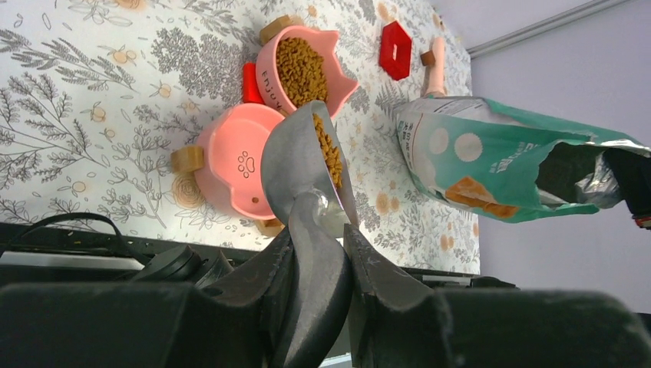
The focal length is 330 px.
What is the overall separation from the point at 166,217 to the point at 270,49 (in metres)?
0.222

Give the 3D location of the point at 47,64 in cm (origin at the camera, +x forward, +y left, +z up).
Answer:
(27.1, 23.2, 10.2)

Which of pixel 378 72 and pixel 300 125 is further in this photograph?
pixel 378 72

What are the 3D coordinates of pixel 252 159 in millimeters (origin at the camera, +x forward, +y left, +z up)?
(380, 85, 33)

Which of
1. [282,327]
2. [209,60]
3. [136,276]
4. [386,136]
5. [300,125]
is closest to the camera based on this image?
[282,327]

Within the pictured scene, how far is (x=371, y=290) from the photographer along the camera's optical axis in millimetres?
75

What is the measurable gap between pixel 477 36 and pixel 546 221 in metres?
0.607

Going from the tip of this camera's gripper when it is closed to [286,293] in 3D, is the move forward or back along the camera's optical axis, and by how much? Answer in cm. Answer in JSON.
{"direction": "back", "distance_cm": 5.3}

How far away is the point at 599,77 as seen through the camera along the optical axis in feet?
2.823

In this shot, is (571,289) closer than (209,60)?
No

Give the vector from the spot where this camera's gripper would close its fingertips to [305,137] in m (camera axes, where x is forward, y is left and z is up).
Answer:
(0.015, 0.009, 0.043)

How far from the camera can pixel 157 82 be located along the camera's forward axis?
0.335 meters

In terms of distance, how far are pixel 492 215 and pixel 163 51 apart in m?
0.477

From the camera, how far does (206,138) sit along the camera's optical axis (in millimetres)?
318

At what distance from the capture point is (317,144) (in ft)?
0.534

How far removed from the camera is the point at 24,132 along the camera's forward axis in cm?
25.5

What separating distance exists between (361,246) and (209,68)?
1.131 ft

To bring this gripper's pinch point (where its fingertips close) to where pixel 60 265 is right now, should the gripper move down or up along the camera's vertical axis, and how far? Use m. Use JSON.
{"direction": "down", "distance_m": 0.044}

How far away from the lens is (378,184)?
1.981ft

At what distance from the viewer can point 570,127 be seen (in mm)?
382

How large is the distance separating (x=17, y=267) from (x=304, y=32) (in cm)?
37.9

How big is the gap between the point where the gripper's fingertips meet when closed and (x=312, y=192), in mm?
18

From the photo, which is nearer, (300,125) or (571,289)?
(300,125)

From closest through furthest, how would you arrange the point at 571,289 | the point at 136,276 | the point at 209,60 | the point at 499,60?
the point at 136,276 < the point at 209,60 < the point at 571,289 < the point at 499,60

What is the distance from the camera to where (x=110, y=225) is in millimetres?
288

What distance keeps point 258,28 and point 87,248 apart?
0.331m

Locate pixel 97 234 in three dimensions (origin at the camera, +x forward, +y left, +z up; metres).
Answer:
(0.284, 0.200, -0.041)
